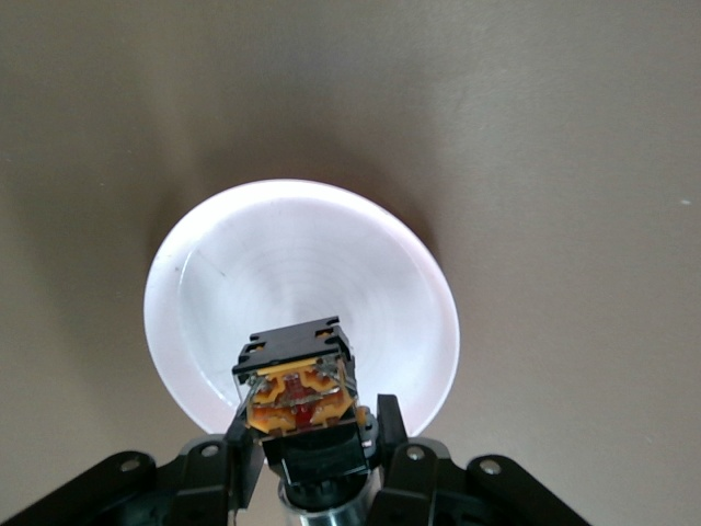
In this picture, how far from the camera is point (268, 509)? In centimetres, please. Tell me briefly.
31.2 centimeters.
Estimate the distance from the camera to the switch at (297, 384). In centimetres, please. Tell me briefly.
Maybe 12.9 centimeters.
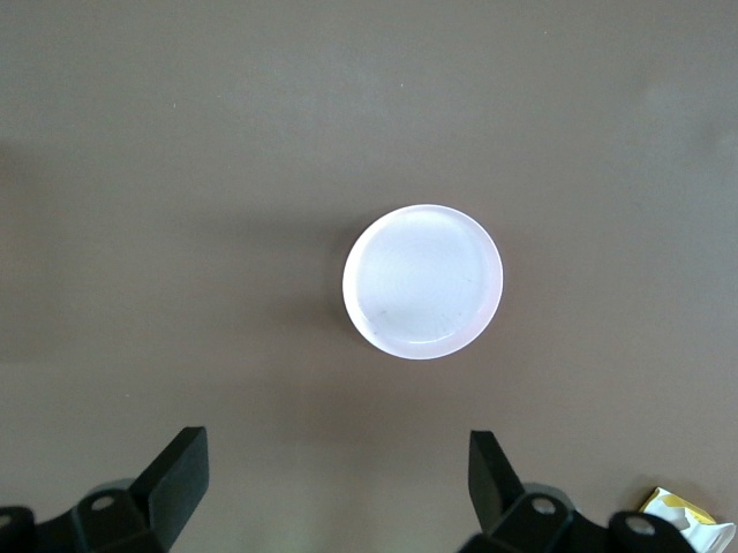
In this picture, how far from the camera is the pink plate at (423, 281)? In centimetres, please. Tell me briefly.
52.8 centimeters.
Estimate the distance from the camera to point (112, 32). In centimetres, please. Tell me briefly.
Maybe 44.7 centimeters.
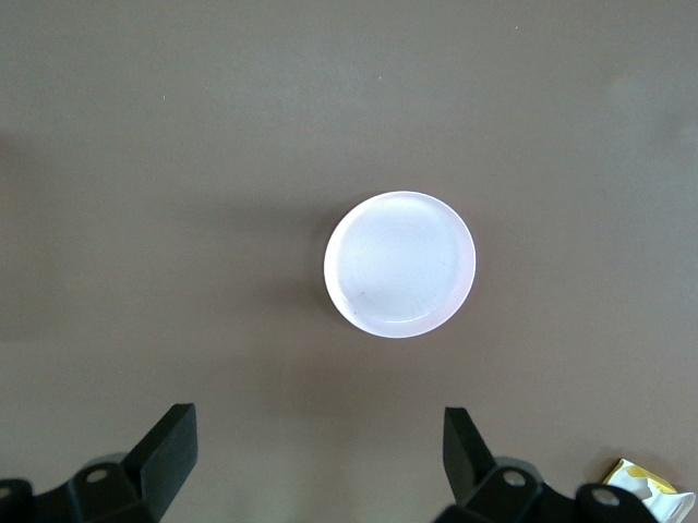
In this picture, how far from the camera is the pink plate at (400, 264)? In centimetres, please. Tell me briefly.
52.7 centimeters.
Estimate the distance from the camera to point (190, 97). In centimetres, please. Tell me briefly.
Maybe 46.8 centimeters.
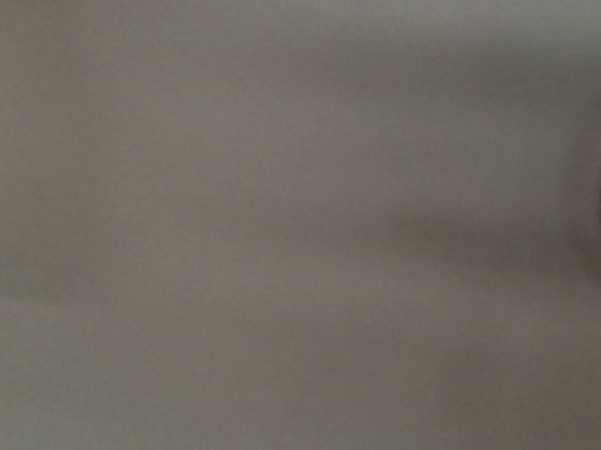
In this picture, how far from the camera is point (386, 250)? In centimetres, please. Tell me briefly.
51.7 centimeters.
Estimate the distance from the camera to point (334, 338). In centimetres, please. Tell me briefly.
Maybe 54.9 centimeters.
